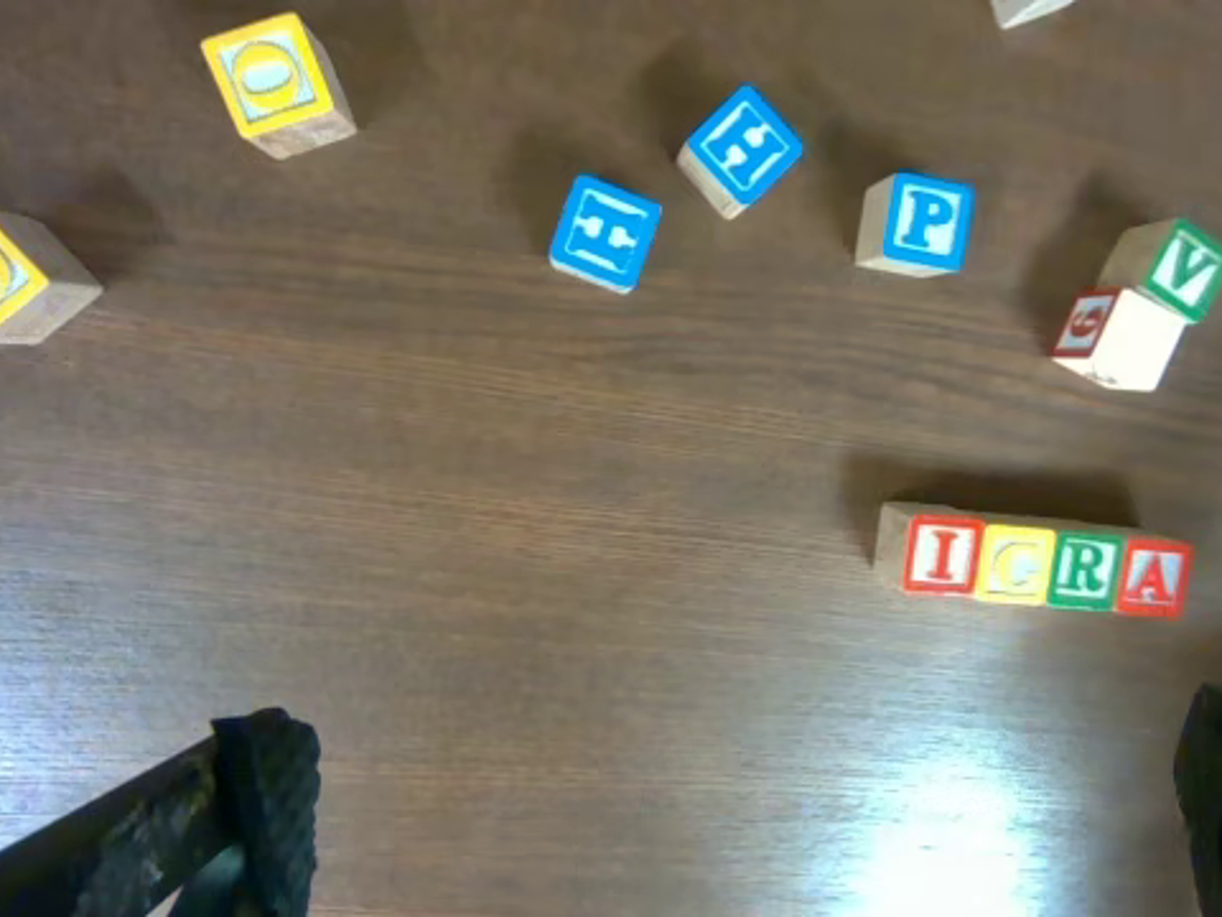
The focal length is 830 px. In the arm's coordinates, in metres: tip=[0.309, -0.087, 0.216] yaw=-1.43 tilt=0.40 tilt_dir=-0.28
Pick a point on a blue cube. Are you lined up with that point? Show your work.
Blue cube: pixel (609, 217)
Spot straight below the gripper: (618, 492)
Error right in the picture ≈ -0.004 m
Error up in the picture ≈ 0.097 m
Picture right, in the arm's axes = (cos(yaw), sin(yaw)) = (cos(-1.43), sin(-1.43)) = (0.140, -0.990)
Picture up, in the arm's axes = (-sin(yaw), cos(yaw)) = (0.990, 0.140)
Move = error right × picture right + error up × picture up = -0.004 × (0.140, -0.990) + 0.097 × (0.990, 0.140) = (0.095, 0.018) m
New position = tip + move = (0.309, -0.087) + (0.095, 0.018) = (0.404, -0.069) m
Length of the move = √(0.095² + 0.018²) = 0.097 m
Lined up (within 0.02 m)? 0.097 ≥ 0.02, so no
